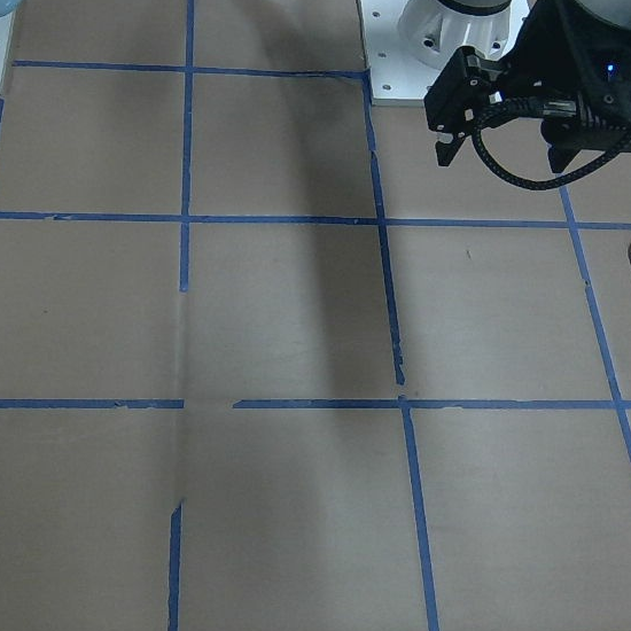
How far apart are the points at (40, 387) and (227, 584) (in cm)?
28.5
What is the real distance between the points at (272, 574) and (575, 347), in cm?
42.8
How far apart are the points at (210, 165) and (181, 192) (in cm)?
5.3
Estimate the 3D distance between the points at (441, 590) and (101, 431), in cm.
37.2
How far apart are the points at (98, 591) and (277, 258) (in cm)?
41.4
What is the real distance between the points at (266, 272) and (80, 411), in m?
0.266
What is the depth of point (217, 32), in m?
1.133
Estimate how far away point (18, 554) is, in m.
0.769
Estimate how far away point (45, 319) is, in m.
0.898
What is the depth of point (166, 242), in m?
0.948
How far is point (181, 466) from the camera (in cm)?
82.0
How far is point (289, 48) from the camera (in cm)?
111.0
